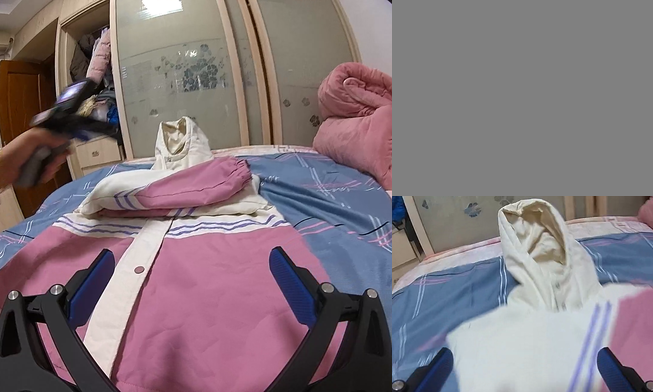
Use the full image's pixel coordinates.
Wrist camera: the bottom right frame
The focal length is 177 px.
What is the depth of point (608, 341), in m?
0.243
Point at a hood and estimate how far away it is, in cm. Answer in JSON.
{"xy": [538, 250], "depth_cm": 46.8}
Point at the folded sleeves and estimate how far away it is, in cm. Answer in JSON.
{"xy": [552, 360], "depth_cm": 23.7}
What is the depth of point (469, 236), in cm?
83.4
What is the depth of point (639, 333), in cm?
24.5
